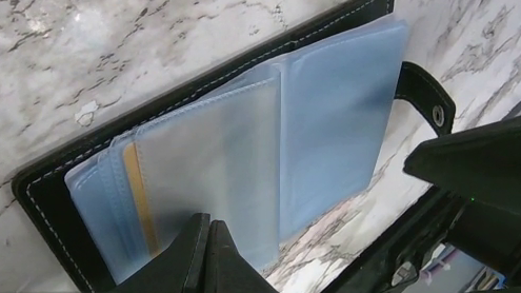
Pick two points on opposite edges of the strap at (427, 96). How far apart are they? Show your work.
Actual size: about 1.6 cm
Endpoints: (417, 109), (439, 83)
Size in the image = sqrt((439 - 417)^2 + (109 - 83)^2) = 34 px
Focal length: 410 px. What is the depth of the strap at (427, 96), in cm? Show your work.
Distance = focal length * actual size / size in the image = 410 * 1.6 / 34 = 19.3 cm
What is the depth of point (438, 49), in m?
0.225
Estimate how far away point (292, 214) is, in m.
0.194
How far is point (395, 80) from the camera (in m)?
0.175
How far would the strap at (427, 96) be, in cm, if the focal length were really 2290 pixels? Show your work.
Distance = focal length * actual size / size in the image = 2290 * 1.6 / 34 = 107.8 cm
